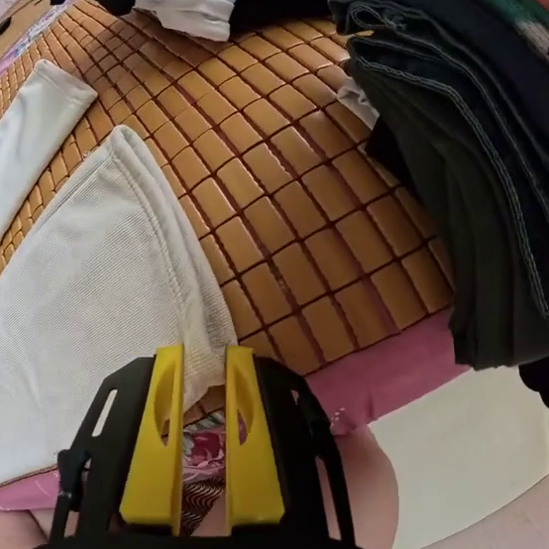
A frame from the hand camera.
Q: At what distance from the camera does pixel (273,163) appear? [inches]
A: 7.4
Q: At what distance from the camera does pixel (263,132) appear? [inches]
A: 7.6
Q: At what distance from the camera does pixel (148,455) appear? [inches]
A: 2.2
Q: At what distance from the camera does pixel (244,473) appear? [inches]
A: 2.3
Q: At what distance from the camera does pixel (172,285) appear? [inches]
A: 6.7
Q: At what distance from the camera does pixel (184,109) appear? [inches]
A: 8.3
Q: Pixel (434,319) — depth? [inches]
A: 6.2
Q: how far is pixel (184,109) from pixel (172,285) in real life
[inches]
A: 6.1
